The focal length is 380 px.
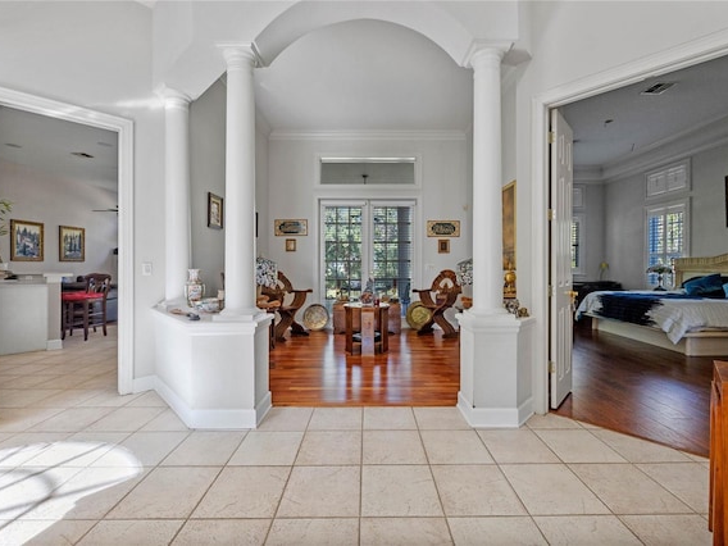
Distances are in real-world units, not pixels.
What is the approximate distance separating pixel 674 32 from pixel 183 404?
3986 mm

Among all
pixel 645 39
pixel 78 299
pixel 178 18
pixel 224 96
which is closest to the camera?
pixel 645 39

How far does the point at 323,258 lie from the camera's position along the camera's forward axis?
6.35 metres

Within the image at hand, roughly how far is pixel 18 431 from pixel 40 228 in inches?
241

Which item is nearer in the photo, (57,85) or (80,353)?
(57,85)

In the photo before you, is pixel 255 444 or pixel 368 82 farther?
pixel 368 82

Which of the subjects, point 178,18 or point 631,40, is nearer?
point 631,40

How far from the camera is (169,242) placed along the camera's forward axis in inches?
135

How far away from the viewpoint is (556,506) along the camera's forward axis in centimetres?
177

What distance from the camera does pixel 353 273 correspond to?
639 centimetres

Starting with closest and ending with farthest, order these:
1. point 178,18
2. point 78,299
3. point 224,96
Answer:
1. point 178,18
2. point 224,96
3. point 78,299

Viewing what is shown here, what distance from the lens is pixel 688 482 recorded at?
1.95 metres

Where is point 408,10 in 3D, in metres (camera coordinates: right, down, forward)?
(0.31, -1.84, 2.67)

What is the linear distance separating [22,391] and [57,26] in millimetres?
3015

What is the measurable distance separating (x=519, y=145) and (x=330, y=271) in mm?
3942

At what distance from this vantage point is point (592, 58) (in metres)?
2.57

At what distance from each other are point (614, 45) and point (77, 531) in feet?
13.0

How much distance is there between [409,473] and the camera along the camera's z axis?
2063 mm

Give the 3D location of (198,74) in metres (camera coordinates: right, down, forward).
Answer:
(-1.36, -1.62, 3.15)

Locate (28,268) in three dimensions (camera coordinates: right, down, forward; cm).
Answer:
(-598, -8, 695)

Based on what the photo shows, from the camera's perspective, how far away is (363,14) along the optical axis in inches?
108

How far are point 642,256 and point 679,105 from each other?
10.5 feet

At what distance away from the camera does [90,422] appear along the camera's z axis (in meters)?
2.76
